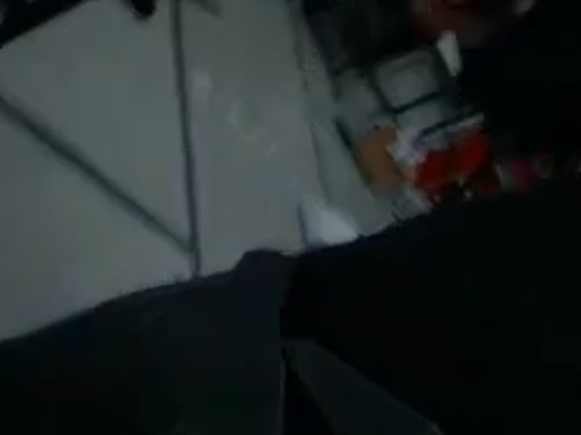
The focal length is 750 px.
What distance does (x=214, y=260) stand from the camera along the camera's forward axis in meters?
3.19

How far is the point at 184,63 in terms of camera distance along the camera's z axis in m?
3.63

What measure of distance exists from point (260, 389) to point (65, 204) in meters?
2.33

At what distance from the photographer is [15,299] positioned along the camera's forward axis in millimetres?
1938

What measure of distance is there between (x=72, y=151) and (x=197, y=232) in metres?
0.81

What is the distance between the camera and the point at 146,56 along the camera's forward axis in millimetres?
3243

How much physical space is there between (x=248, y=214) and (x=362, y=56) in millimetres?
3041

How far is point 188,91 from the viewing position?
356.5cm

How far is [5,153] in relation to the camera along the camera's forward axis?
2.11 metres

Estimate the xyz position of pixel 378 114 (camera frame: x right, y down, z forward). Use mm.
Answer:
(698, -839, 6316)

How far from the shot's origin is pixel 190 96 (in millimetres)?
3585

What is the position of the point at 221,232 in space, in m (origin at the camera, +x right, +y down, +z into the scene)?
(-0.321, 0.070, 3.368)

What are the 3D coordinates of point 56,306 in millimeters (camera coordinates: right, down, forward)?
(-677, 257, 2097)

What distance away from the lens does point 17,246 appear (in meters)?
2.02

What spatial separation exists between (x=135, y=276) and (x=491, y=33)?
6.864ft

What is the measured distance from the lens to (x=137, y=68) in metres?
3.13
